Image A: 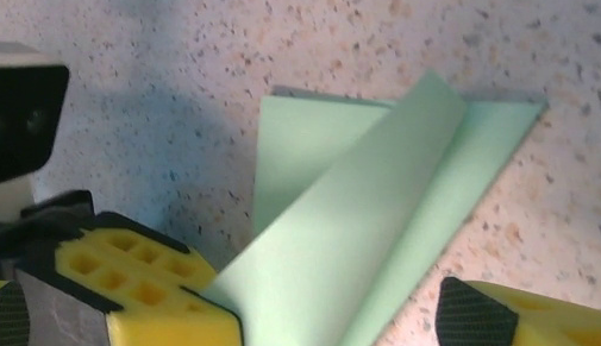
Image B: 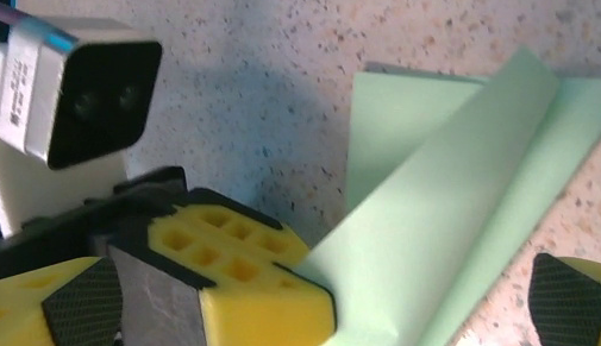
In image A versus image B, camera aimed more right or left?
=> right
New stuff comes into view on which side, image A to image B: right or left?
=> left
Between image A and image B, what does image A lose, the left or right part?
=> left
